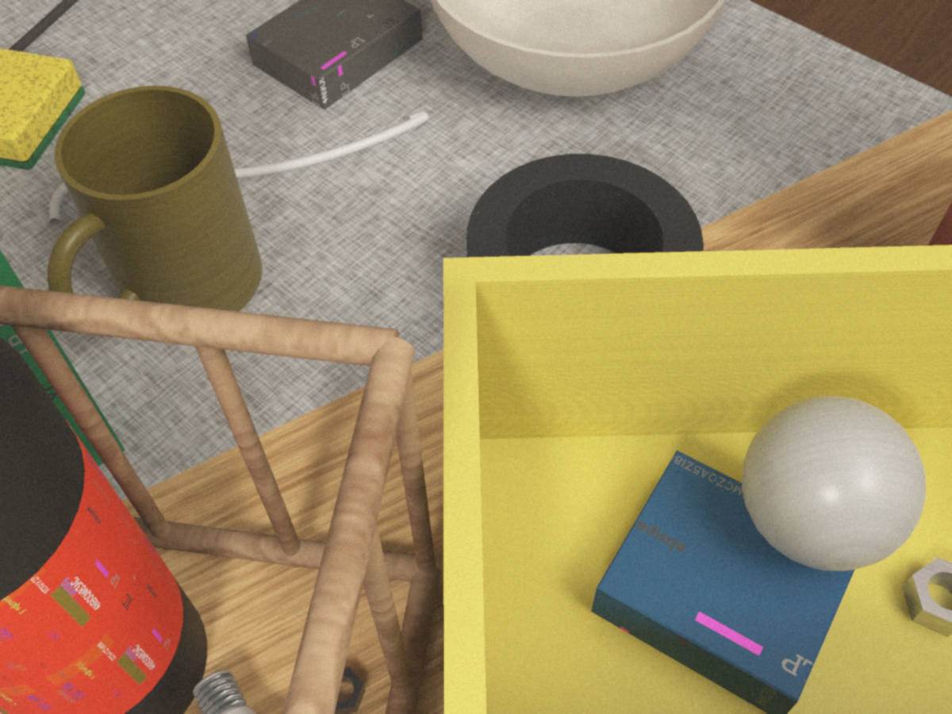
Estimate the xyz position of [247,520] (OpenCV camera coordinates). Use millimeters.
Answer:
(-103, 74, 445)

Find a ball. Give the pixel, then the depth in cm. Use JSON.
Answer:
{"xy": [834, 483], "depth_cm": 34.8}

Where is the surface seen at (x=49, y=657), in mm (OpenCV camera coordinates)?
(-131, 92, 302)

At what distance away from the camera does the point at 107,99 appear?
18.26 inches

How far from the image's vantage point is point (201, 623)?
16.26 inches

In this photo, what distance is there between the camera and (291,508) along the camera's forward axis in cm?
44.8

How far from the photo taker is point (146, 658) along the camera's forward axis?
1.144 feet

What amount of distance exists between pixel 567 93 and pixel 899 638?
1.100 feet

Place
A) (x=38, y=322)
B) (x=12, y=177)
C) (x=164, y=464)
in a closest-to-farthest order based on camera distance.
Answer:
(x=38, y=322) < (x=164, y=464) < (x=12, y=177)

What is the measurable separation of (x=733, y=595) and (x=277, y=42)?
420 mm

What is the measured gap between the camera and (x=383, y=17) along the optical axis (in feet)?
2.011

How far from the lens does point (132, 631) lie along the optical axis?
33.3 centimetres

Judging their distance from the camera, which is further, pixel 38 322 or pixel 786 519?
pixel 786 519

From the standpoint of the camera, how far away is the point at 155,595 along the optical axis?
34.6cm

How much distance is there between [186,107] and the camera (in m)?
0.472

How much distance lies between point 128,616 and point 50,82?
0.380 m

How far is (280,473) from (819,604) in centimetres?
24.1

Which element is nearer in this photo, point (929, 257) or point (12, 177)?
point (929, 257)
